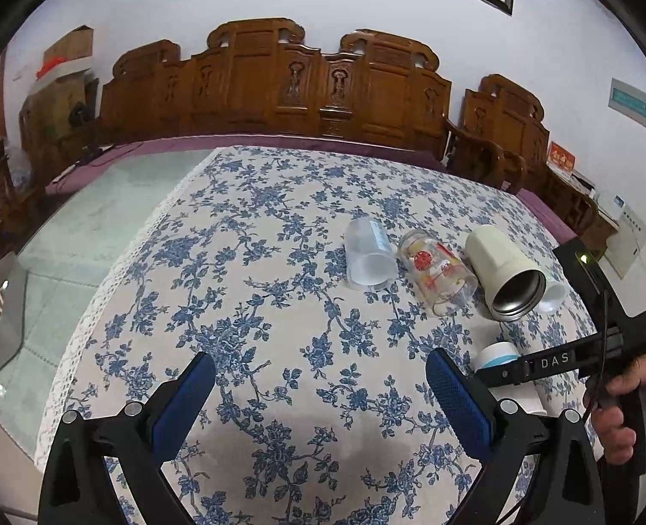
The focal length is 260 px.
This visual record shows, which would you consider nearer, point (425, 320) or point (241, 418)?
point (241, 418)

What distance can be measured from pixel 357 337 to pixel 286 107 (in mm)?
1259

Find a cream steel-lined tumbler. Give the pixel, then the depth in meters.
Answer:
(507, 272), 0.257 meters

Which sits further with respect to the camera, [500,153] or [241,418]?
[500,153]

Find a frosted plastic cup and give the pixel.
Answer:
(369, 255)

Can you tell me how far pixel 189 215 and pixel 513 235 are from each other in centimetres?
66.8

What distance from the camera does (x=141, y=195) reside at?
43.9cm

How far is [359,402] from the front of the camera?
0.203 metres

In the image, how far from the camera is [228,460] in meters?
0.151

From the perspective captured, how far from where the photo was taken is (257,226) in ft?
1.254

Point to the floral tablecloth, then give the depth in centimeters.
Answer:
(279, 329), 25.3 centimeters

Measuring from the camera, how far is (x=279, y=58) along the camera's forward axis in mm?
1025

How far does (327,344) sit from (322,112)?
1241 mm

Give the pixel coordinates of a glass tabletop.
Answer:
[87, 227]

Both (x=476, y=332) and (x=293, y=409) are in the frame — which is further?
(x=476, y=332)

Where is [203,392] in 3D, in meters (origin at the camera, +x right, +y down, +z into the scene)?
(-0.052, 0.055, 0.094)

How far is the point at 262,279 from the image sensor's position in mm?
303

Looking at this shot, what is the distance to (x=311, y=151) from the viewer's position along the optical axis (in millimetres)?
671

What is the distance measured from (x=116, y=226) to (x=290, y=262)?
1.103ft

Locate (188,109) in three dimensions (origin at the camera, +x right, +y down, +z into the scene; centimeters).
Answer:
(-72.8, -84.6, 111.6)

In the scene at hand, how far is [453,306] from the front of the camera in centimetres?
30.1
